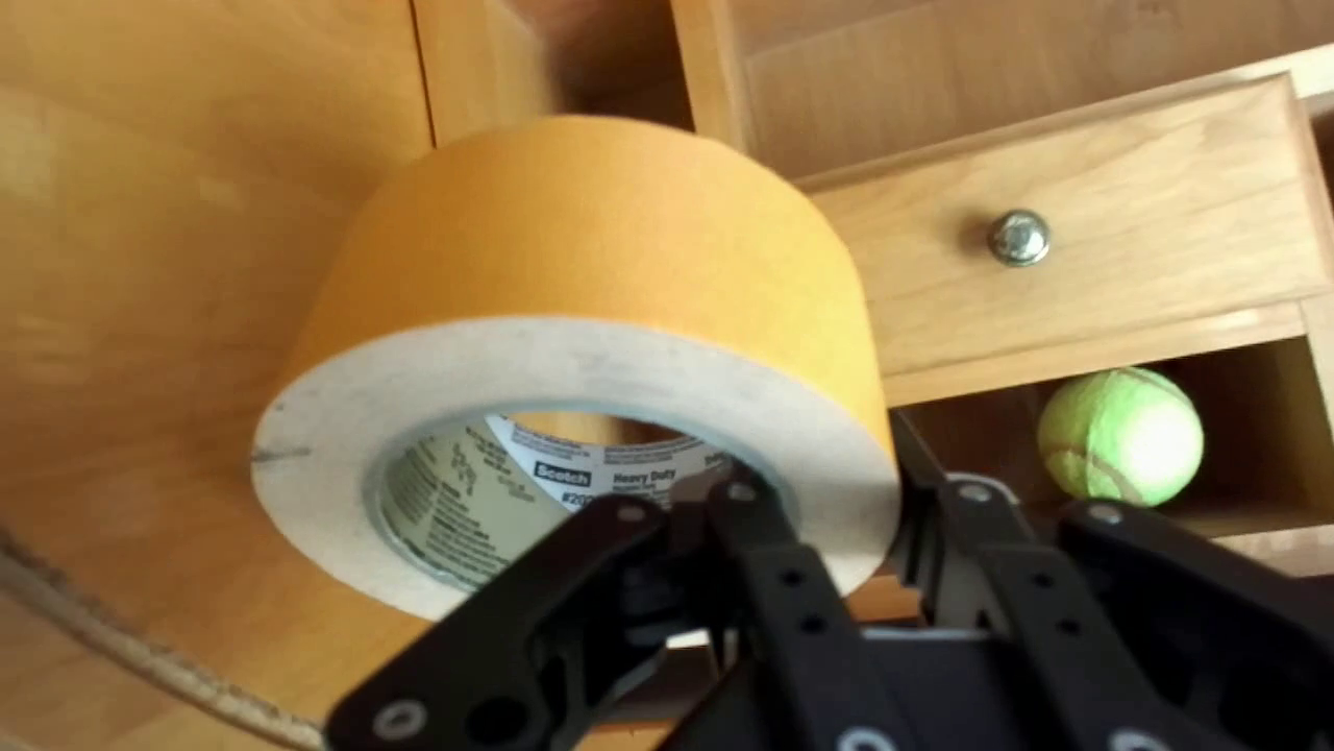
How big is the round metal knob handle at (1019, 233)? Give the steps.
True size: about 2.1 cm
Edges: (1019, 209), (1019, 267)
Apparent size = 267 - 209 = 58 px
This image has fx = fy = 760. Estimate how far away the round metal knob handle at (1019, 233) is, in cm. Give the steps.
Depth = focal length * true size / apparent size = 760 * 2.1 / 58 = 27.5 cm
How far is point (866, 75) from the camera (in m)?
0.467
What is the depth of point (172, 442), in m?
0.172
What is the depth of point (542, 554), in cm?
10.9
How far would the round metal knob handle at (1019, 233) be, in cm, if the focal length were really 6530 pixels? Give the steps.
Depth = focal length * true size / apparent size = 6530 * 2.1 / 58 = 236.4 cm
